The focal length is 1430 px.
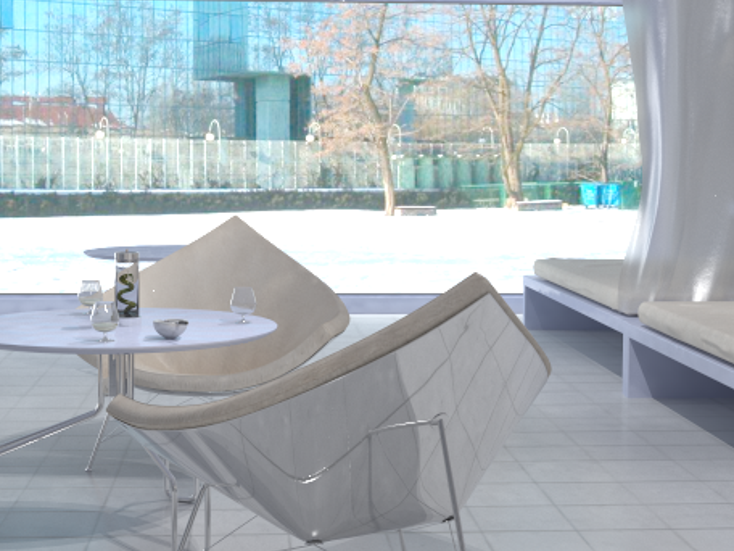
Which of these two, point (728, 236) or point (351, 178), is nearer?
point (728, 236)

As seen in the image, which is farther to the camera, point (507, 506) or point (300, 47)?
point (300, 47)

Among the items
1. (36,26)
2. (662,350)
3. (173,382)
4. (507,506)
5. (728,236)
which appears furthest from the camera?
(36,26)

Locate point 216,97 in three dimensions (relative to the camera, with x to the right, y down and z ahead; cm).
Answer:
(-107, -127, 1011)

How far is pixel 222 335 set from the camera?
136 inches

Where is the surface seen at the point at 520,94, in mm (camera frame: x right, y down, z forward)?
(1111, -1311, 10287)

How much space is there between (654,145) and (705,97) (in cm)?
28

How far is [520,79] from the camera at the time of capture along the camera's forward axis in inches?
404

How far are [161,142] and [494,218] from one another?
246cm

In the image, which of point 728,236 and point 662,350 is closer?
point 662,350

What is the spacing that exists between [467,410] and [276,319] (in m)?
2.01

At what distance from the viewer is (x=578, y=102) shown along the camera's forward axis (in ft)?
33.9

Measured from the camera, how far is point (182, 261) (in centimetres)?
487

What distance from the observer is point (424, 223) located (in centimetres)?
1031

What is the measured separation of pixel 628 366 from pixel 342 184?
4758 millimetres

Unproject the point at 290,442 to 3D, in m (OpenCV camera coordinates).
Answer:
(-0.14, 0.31, 2.68)

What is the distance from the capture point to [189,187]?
1015 cm

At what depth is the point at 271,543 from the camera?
3600 millimetres

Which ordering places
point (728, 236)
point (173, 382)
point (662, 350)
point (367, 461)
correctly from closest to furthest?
point (367, 461)
point (173, 382)
point (662, 350)
point (728, 236)

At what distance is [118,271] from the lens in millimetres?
3636

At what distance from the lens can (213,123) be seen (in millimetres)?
10125

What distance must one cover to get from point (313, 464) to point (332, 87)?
7.65 metres

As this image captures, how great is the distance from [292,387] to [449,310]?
0.32 meters
